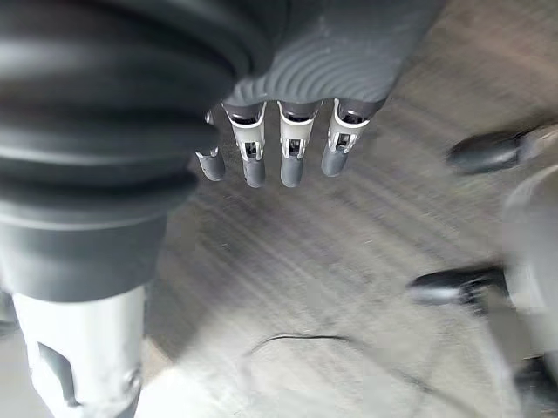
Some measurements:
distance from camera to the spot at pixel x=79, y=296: 6.1 cm
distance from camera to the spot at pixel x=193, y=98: 6.2 cm
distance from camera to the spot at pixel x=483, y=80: 48.7 cm
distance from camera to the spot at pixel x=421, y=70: 52.2 cm
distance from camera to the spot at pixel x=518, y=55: 45.8 cm
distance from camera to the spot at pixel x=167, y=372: 115.8 cm
